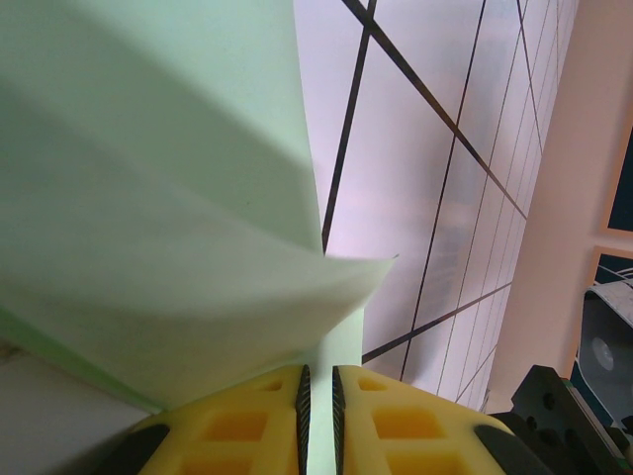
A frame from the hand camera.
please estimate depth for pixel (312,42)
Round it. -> 0.08 meters
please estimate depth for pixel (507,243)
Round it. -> 0.46 meters
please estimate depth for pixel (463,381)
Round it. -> 0.38 meters
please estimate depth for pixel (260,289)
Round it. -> 0.08 meters
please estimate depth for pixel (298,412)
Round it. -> 0.07 meters
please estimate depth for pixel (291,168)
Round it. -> 0.08 meters
